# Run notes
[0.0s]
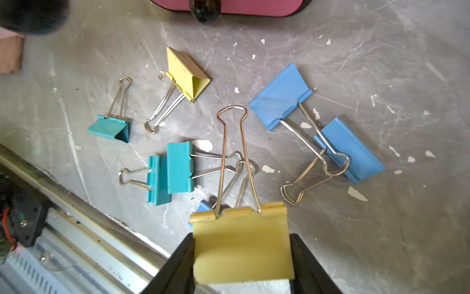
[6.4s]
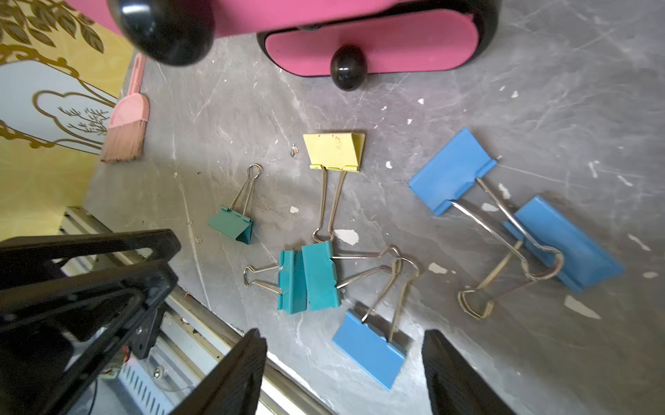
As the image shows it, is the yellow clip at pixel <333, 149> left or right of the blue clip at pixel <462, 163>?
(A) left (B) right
A
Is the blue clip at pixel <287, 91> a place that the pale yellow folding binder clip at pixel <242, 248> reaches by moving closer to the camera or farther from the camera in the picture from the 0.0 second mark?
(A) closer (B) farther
B
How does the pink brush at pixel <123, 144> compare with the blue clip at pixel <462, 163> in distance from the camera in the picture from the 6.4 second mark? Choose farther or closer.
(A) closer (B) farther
B
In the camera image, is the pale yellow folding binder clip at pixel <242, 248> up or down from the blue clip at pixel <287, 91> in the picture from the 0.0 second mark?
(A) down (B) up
A
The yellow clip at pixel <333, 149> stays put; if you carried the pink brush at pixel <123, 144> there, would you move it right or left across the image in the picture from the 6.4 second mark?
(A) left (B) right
B
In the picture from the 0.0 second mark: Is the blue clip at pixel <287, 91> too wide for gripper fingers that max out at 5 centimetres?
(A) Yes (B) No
B
